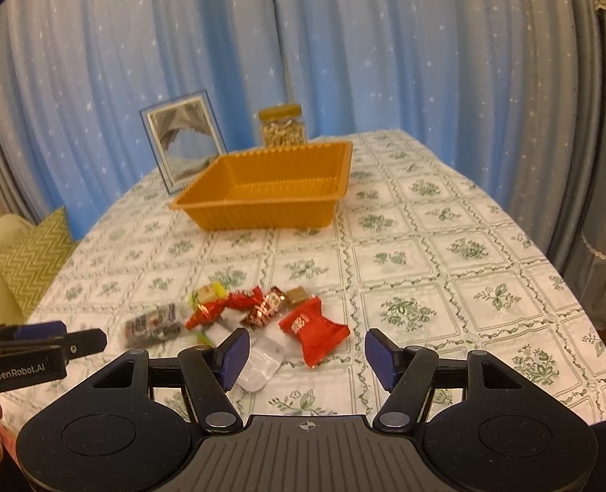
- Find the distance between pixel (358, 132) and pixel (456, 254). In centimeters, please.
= 67.0
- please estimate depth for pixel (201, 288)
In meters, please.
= 0.333
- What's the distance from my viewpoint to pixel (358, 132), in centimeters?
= 88.3
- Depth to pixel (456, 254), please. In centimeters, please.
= 32.4
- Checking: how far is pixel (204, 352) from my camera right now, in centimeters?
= 8.9
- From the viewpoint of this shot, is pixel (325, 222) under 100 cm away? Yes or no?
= yes
